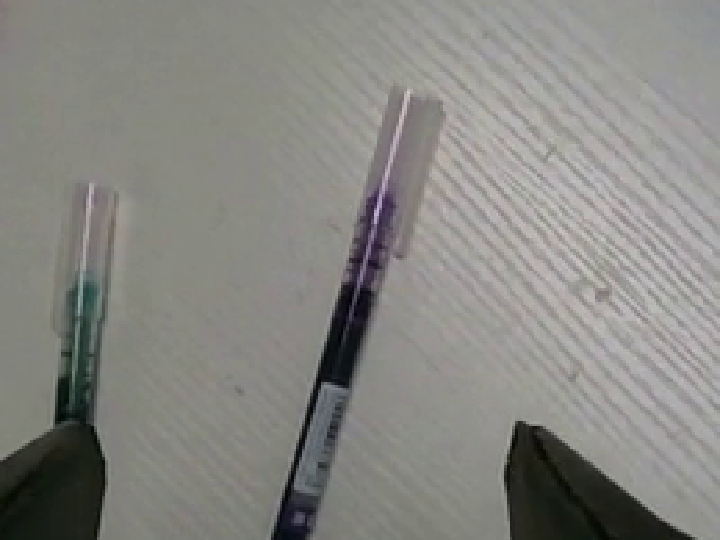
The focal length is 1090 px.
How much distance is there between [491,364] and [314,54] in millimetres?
102

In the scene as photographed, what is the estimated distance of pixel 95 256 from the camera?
31.1 cm

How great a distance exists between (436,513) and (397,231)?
0.252 feet

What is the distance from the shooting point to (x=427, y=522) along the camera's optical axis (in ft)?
0.938

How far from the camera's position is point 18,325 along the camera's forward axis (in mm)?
316

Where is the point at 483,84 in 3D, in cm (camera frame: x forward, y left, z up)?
(30.4, -3.4, 5.1)

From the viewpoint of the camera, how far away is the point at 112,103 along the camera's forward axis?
323mm

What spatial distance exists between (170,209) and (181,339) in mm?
38

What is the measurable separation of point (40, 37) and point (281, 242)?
100mm

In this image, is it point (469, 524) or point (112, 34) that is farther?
point (112, 34)

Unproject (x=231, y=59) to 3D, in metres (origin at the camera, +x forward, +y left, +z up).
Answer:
(0.318, 0.037, 0.061)

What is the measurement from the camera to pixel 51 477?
125mm

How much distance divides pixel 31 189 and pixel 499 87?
140mm

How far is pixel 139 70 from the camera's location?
32.3cm

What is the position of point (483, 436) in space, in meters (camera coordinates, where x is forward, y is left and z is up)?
(0.287, -0.033, -0.044)

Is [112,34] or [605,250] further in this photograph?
[112,34]

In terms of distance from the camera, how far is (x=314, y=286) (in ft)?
0.993

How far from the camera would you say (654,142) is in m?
0.293

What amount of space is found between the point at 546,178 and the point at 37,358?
0.154m

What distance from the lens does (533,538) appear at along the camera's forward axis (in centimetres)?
13.7
